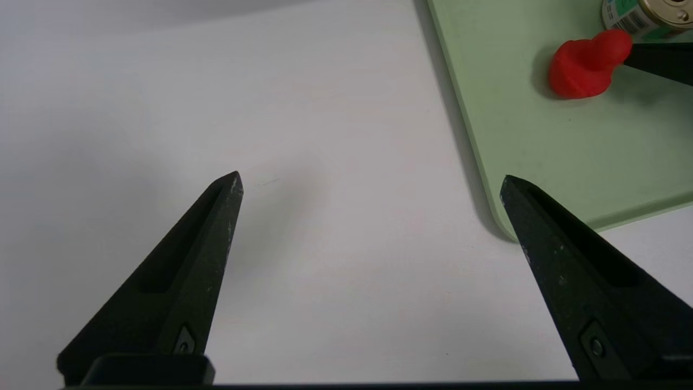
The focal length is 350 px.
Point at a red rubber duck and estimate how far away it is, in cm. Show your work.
Location: (586, 61)
Opposite edges: (584, 39), (599, 94)
Size in pixels = sqrt((599 - 584)**2 + (94 - 39)**2) = 57 px
True size ~ 4.1 cm
Depth = focal length * true size / size in pixels = 350 * 4.1 / 57 = 25.2 cm
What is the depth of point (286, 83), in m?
0.255
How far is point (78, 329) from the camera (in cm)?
22.2
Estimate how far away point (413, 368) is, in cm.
23.6
